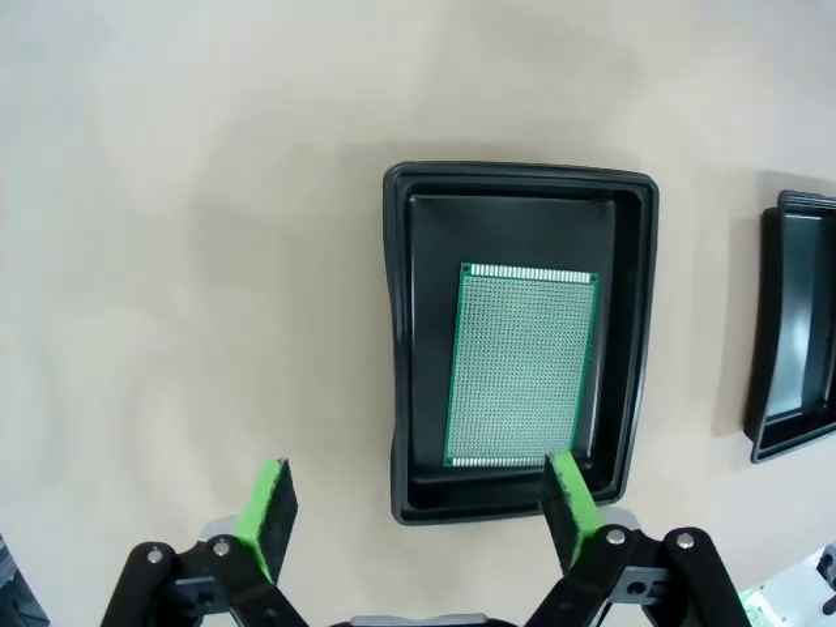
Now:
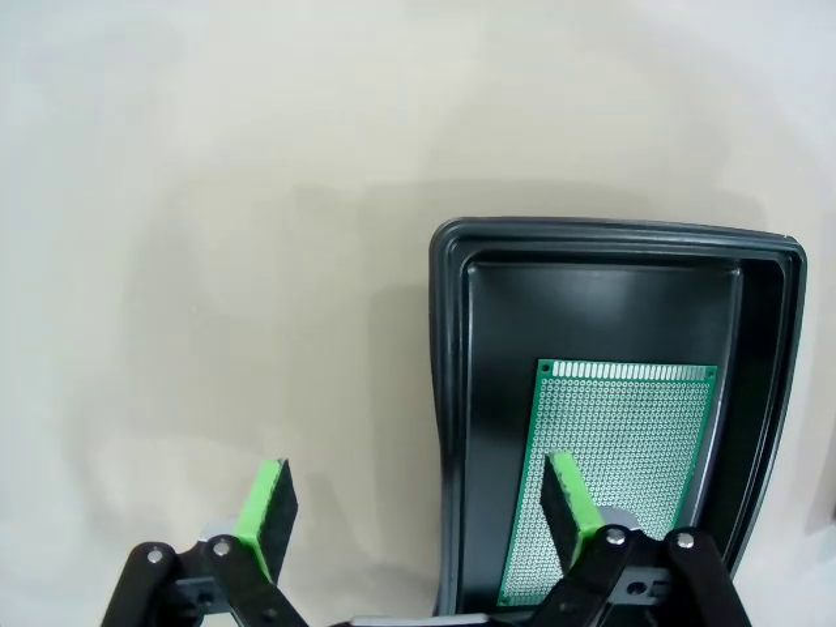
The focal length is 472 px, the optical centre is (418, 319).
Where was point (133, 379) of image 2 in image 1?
[166, 286]
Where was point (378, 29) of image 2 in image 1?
[351, 37]
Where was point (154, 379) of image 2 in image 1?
[184, 285]
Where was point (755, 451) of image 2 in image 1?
[632, 340]
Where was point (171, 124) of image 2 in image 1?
[203, 100]
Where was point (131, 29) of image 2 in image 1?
[168, 28]
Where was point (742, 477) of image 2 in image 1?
[627, 358]
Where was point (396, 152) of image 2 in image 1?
[362, 121]
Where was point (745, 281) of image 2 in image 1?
[616, 207]
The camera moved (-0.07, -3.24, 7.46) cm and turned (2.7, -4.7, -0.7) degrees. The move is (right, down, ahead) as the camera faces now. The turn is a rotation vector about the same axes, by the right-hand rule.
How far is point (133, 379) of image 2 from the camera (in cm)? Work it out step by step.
Match in image 1: (166, 286)
Lens distortion: too large to triangulate
Estimated depth ≈ 16.7 cm
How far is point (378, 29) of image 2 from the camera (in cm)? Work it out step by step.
Match in image 1: (351, 37)
Lens distortion: too large to triangulate
Estimated depth ≈ 14.7 cm
